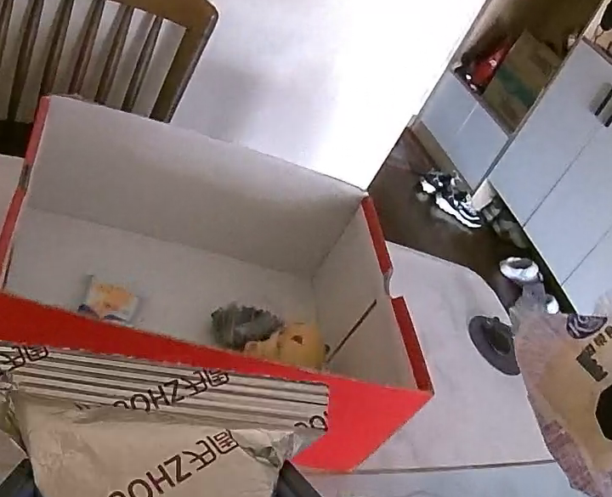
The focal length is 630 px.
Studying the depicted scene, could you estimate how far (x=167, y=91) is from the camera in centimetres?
114.1

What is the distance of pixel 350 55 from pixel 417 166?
68.98 inches

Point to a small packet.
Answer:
(113,299)

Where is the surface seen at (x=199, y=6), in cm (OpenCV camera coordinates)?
(-16.9, -42.8, 105.3)

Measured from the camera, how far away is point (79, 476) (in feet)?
0.391

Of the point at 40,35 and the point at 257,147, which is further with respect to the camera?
the point at 257,147

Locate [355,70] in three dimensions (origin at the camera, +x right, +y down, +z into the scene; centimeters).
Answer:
(11.7, -38.0, 132.8)

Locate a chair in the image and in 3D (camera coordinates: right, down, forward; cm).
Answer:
(76, 43), at (-40.3, -38.7, 107.6)

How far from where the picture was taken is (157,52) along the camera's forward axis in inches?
43.99

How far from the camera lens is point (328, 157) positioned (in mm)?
1477

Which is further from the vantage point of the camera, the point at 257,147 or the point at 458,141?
the point at 458,141

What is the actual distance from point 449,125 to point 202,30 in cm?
221.7

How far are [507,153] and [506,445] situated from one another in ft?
7.763

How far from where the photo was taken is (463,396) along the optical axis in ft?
1.967

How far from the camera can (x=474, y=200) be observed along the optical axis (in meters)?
2.863

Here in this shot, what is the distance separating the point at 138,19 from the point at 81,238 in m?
0.728

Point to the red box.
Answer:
(331, 426)

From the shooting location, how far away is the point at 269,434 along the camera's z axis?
0.139 m

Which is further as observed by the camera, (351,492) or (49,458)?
(351,492)

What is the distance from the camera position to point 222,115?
1.313 meters
